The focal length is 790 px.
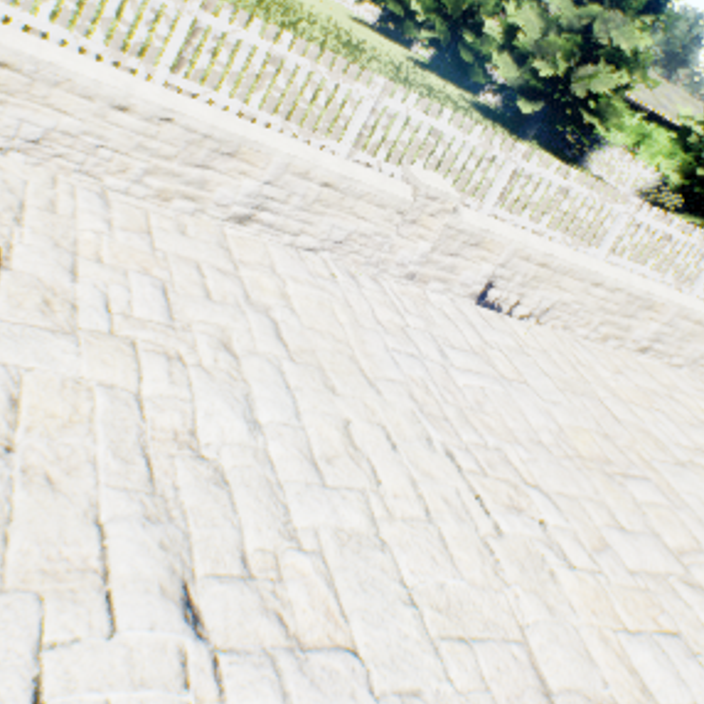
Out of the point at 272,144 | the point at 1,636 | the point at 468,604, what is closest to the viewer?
the point at 1,636

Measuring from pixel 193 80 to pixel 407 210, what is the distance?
3.69m

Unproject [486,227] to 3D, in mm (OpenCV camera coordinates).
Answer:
(1264, -1176, 7192)

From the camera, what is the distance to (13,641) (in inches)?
110

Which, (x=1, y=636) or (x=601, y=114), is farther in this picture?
(x=601, y=114)

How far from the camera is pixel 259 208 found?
6.38 m

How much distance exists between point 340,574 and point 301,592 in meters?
0.25

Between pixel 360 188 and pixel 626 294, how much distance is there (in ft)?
11.4

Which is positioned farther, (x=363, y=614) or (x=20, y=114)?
(x=20, y=114)

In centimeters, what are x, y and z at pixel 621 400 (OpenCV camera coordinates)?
(253, 41, 738)

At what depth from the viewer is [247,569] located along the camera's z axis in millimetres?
3484

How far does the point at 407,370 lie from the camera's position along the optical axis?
18.8 feet

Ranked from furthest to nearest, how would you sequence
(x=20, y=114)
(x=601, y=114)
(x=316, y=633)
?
(x=601, y=114)
(x=20, y=114)
(x=316, y=633)

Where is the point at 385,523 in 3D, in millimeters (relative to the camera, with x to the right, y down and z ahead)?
(187, 799, 4161)

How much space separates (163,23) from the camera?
8453 mm

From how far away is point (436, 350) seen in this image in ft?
20.7

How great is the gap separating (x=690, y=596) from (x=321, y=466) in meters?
2.45

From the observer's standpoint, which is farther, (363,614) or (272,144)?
(272,144)

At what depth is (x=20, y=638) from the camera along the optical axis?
9.21ft

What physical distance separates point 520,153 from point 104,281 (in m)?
7.47

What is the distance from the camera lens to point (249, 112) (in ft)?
30.5

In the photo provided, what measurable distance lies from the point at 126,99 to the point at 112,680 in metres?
3.98

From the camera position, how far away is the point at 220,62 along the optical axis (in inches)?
350
